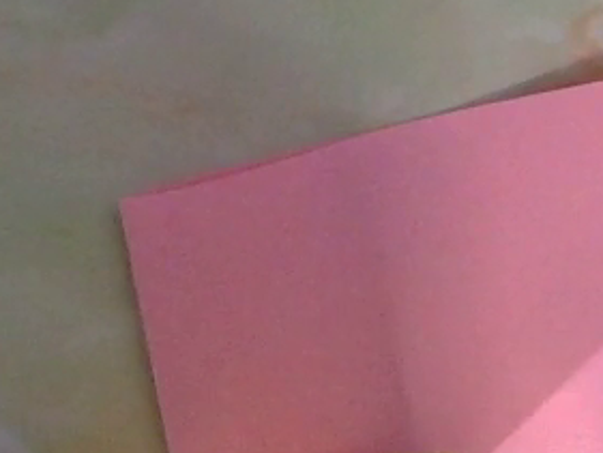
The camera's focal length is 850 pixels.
Is the point at (292, 432) less than 6 cm away from where the picture was taken? True or false? Answer: false
Please tell me the depth of the point at (320, 69) as seen from the camera. Answer in centimeters. Answer: 7.6 cm
Check which of the point at (346, 441) and the point at (80, 33) is farther from the camera. Answer: the point at (346, 441)
Please report the distance between the lens and the point at (271, 357). Answer in centimeters. Answer: 8.2 cm
how far the point at (346, 441) from the point at (479, 441)
Answer in centimeters. Answer: 1.9 cm
Where along the depth axis is the point at (479, 441), counting from the camera (centimeters)? Answer: 9.9 cm
What's the camera's distance to the point at (271, 363) (centimeters)? Answer: 8.2 cm
